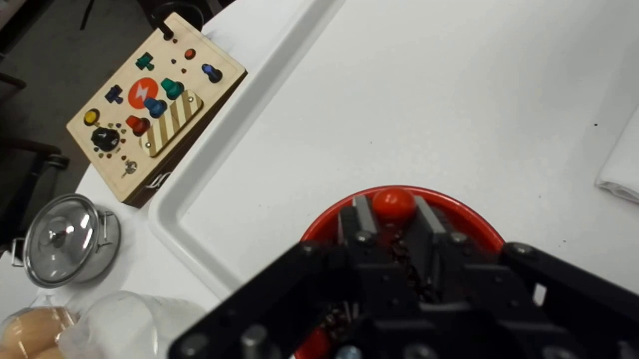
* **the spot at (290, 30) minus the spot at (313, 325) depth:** 27.2 cm
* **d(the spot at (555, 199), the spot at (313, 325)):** 25.2 cm
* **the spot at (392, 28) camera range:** 38.0 cm
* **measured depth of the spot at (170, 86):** 39.7 cm
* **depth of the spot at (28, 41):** 175.4 cm
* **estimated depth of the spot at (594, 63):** 30.9 cm
